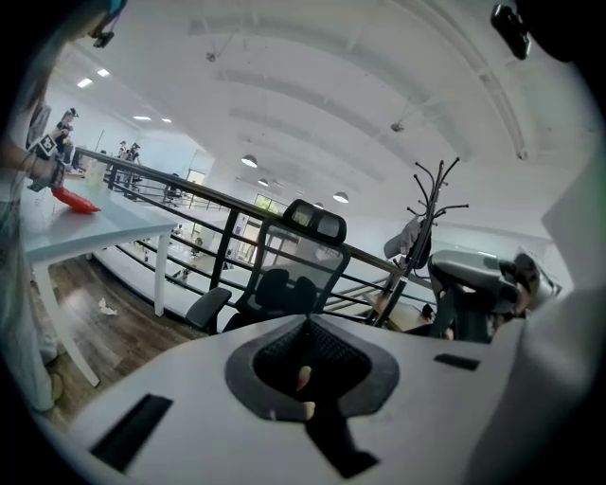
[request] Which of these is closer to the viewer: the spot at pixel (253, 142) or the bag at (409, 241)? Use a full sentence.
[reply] Comparing how far the spot at pixel (253, 142) and the bag at (409, 241) are from the camera, the nearer is the bag at (409, 241).
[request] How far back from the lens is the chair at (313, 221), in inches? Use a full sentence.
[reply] The depth of the chair at (313, 221) is 31.4 in.
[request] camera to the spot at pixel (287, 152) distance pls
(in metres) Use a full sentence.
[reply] Along the camera's viewing axis, the spot at pixel (287, 152) is 4.199 m out.
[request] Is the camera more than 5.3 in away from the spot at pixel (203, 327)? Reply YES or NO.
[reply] YES
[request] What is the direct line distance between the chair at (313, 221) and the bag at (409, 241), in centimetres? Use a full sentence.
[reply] Measured in 3D, the distance from the chair at (313, 221) to the bag at (409, 241) is 54.0 cm.
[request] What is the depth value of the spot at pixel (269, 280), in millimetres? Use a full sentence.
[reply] The depth of the spot at pixel (269, 280) is 738 mm.
